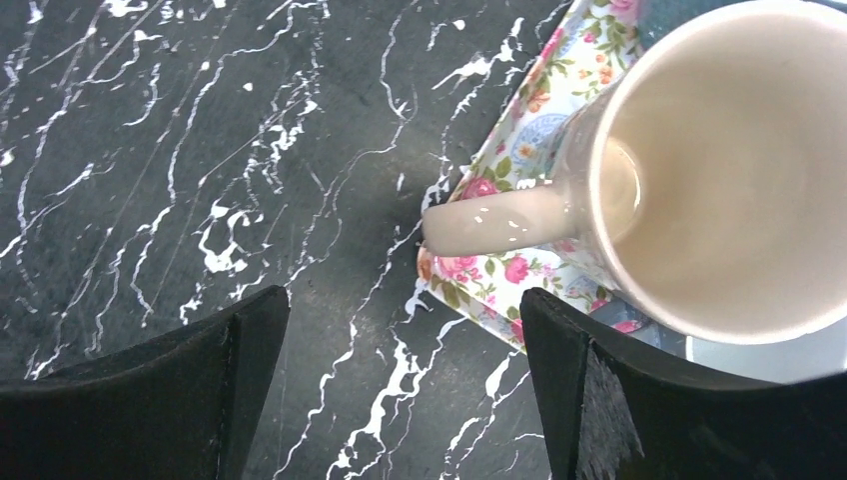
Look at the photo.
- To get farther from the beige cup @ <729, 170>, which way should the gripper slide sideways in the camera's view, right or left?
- Left.
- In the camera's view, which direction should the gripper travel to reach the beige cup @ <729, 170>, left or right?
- Right.
